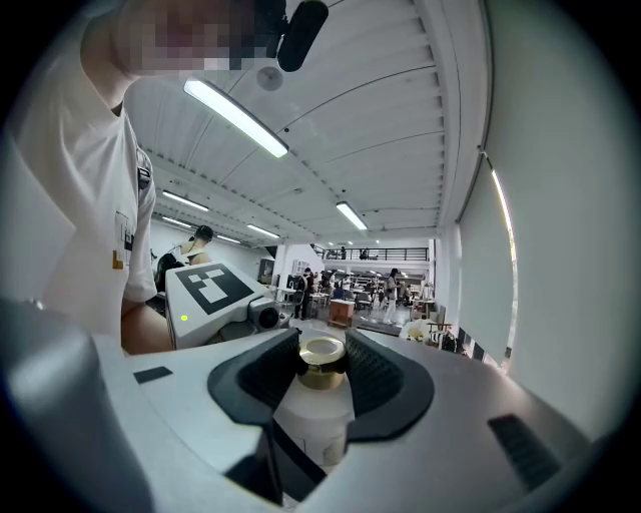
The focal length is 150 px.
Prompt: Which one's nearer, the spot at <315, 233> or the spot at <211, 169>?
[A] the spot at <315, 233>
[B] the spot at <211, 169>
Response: B

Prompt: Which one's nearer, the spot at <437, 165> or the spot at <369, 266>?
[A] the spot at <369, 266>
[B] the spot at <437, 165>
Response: B

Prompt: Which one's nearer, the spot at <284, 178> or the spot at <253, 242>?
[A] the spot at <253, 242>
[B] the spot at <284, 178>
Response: B

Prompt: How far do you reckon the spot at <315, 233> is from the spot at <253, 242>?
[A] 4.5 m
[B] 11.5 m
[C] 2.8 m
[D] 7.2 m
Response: C

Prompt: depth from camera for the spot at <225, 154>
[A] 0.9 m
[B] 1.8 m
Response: B

